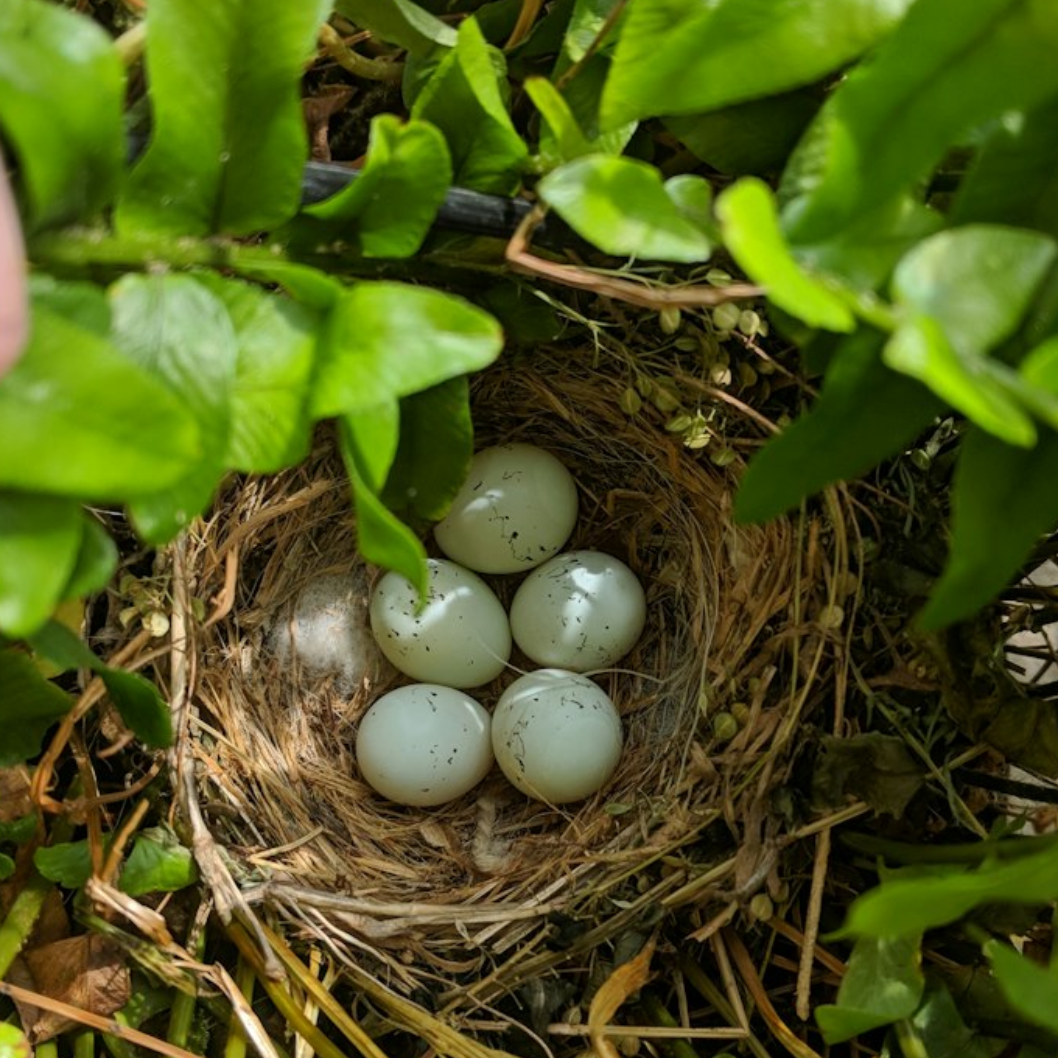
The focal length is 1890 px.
From the clutch of eggs seen at column 481, row 640 to the white egg seen at column 511, row 511 it is two centimetres.
From the image, the width of the clutch of eggs seen at column 481, row 640 is estimated at three centimetres.
The span of the clutch of eggs seen at column 481, row 640 along its longest direction is four centimetres.
From where the picture was taken, the clutch of eggs seen at column 481, row 640 is about twenty-four centimetres away.
